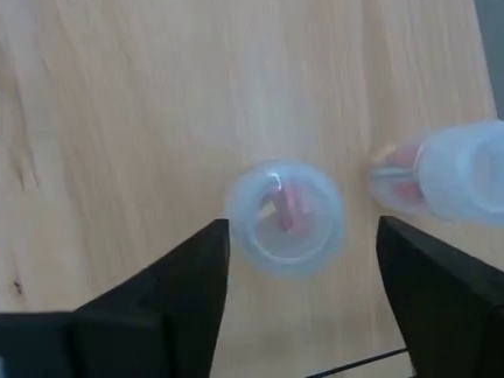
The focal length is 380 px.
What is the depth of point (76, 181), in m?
0.288
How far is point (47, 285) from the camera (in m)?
0.282
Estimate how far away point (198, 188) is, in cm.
30.3
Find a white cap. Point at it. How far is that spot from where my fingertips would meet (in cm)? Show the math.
Where the fingertips would meet: at (301, 237), depth ≈ 10.9 cm
White cap: at (481, 169), depth ≈ 18.5 cm
Forward = object depth − fingertip depth = 18.5 − 10.9 = 7.6 cm
Right of the fingertips ≈ 9.6 cm
Down from the fingertips ≈ -2.0 cm
Total distance = √(forward² + right² + down²) = √(7.6² + 9.6² + (-2.0)²) = 12.4 cm
